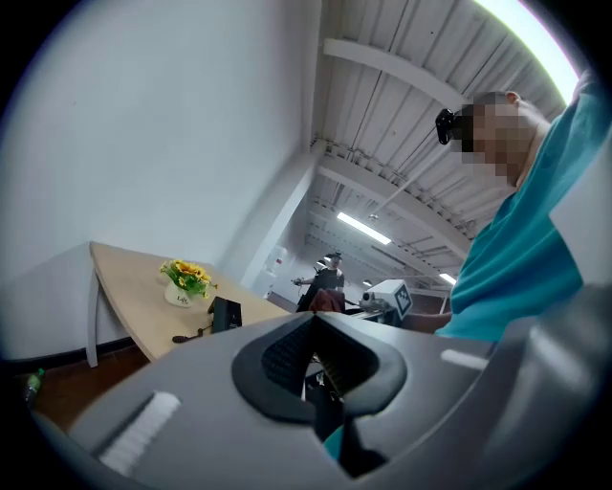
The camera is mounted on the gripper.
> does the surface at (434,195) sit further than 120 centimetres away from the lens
Yep
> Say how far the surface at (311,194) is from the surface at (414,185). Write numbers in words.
Two hundred thirty-eight centimetres
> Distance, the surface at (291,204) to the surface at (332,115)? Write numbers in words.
One hundred twenty-eight centimetres
